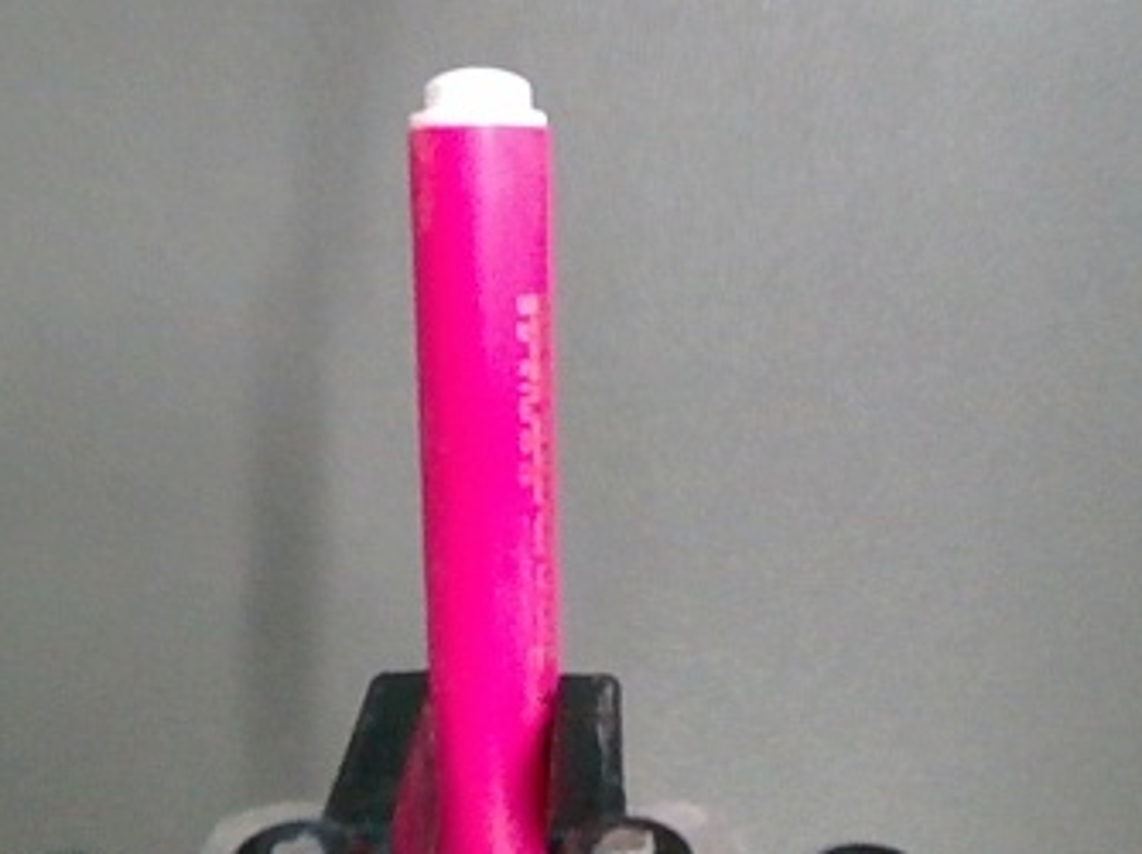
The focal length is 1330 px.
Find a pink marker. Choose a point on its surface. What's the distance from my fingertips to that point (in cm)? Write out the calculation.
Where the fingertips would meet: at (498, 812), depth: about 16.4 cm
Pink marker: at (483, 288), depth: about 13.8 cm
Ahead = object depth - fingertip depth = 13.8 - 16.4 = -2.6 cm
Right of the fingertips: about 0.0 cm
Down from the fingertips: about -6.5 cm
Distance = sqrt(ahead^2 + right^2 + down^2) = sqrt((-2.6)^2 + 0.0^2 + (-6.5)^2) = 7.0 cm
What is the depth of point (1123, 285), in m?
0.327
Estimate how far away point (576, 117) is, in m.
0.314
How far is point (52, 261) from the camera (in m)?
0.307
